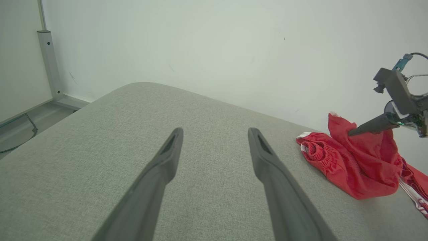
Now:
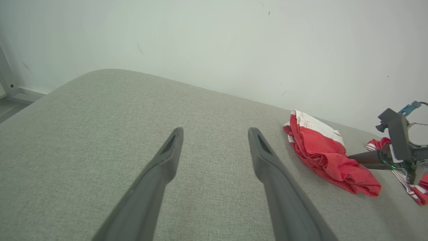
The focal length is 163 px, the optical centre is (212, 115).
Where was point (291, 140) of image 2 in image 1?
[303, 149]
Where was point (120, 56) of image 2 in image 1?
[153, 71]
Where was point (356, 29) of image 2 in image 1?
[368, 53]
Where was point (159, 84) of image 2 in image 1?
[187, 96]
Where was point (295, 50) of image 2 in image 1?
[309, 70]
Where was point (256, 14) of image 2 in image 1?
[273, 39]
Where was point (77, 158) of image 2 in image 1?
[128, 148]
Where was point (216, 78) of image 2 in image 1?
[234, 93]
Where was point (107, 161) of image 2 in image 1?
[150, 151]
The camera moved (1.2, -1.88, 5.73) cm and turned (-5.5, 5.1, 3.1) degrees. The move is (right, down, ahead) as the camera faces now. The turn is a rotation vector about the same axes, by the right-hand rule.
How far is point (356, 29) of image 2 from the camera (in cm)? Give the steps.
Match in image 1: (368, 53)
Lens distortion: too large to triangulate
Estimated depth ~ 51.3 cm
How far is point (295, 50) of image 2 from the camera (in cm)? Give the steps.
Match in image 1: (309, 70)
Lens distortion: small
Corrected for the turn = (309, 70) rotated by (5.5, -5.1, -3.1) degrees = (290, 50)
Shift in x = 290 - 295 = -5 px, too small to triangulate
Estimated depth ~ 55.3 cm
